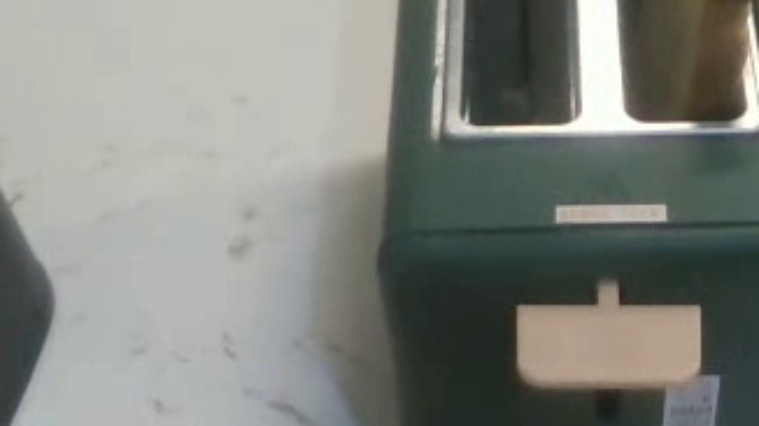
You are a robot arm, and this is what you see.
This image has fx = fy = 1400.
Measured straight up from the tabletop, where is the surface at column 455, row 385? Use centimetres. It's 10 cm up.
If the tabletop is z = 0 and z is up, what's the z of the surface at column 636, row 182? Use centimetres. Its height is 16 cm.
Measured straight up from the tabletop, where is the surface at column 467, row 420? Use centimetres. It's 8 cm up.
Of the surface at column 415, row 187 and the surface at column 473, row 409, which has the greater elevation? It's the surface at column 415, row 187.
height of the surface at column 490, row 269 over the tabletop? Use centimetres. Its height is 15 cm.
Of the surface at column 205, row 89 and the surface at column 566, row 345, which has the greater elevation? It's the surface at column 566, row 345.
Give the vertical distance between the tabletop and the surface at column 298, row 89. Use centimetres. It's 0 cm up.
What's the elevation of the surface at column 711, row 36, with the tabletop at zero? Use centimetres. It's 17 cm up.
